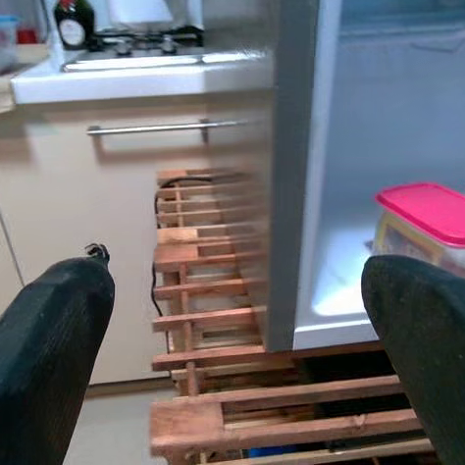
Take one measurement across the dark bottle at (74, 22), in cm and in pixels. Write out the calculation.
Physical span ≈ 8.6 cm
Endpoints: (56, 22), (93, 22)
Apparent span = 93 - 56 = 37 px
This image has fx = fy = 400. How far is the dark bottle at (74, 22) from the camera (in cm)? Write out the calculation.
Depth = focal length * physical span / apparent span = 400 * 8.6 / 37 = 93.0 cm
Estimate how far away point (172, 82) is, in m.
0.62
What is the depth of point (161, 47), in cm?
74.7
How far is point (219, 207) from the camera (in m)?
0.57
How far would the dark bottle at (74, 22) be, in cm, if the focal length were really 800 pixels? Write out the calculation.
Depth = focal length * physical span / apparent span = 800 * 8.6 / 37 = 185.9 cm
